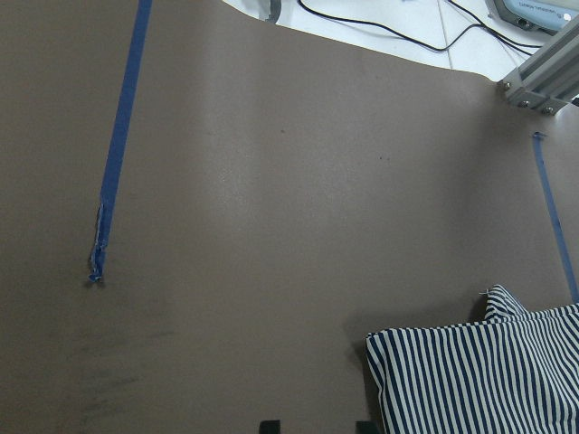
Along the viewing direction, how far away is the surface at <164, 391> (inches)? ~9.7 inches
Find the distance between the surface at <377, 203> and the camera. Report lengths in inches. ~13.7 inches
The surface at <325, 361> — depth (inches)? ~11.2 inches
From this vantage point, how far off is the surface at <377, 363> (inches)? ~11.5 inches
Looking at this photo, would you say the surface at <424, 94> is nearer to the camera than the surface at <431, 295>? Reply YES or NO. NO
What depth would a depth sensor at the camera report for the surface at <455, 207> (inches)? ~14.7 inches
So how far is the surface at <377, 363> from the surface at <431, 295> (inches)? ~3.0 inches
